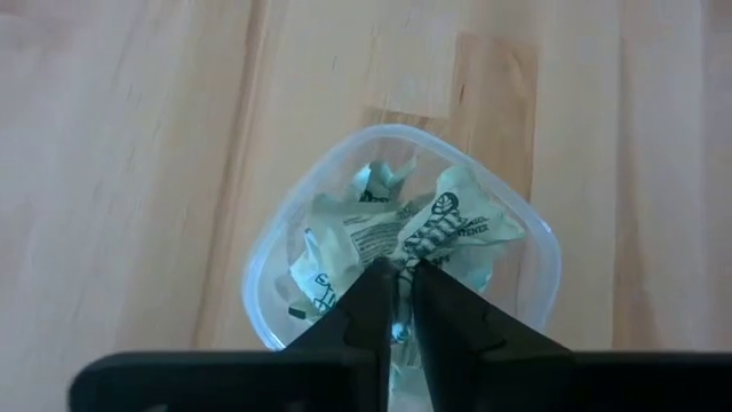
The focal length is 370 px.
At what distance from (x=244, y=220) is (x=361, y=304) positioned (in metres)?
0.105

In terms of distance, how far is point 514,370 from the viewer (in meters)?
0.045

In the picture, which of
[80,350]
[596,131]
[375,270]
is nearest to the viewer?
[375,270]

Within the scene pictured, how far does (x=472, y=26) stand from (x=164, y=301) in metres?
0.195

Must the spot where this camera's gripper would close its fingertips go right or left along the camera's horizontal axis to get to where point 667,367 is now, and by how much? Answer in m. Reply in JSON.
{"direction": "right", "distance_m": 0.018}

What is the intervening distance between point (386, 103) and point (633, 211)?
13.1cm

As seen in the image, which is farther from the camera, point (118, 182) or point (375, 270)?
point (118, 182)

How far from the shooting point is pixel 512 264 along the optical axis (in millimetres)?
170

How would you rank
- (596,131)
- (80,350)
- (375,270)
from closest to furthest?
(375,270)
(80,350)
(596,131)

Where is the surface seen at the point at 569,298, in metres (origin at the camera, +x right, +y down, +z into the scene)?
(0.092, 0.041, 0.170)

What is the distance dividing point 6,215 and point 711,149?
332 millimetres

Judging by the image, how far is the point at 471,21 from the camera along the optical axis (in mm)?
187

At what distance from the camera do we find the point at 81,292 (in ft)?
0.506

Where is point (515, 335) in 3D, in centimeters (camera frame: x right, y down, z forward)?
(2.5, 2.2, 6.3)

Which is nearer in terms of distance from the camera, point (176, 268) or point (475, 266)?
point (475, 266)

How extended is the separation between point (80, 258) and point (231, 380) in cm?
16.3

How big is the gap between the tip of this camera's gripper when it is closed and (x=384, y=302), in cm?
3.4

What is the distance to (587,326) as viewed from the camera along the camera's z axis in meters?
0.169

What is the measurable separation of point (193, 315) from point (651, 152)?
0.755 ft

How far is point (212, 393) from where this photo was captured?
0.036m

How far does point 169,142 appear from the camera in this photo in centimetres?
16.6

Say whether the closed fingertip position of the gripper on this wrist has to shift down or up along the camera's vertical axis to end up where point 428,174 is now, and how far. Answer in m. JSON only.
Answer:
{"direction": "up", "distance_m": 0.035}

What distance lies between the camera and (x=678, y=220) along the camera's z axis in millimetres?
180

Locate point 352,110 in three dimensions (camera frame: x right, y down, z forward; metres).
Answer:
(-0.008, -0.047, 0.175)

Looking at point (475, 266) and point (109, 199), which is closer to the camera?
point (475, 266)

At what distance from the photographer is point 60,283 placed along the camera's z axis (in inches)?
6.06

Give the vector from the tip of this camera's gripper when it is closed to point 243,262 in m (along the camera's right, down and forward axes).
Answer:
(-0.065, 0.004, 0.052)
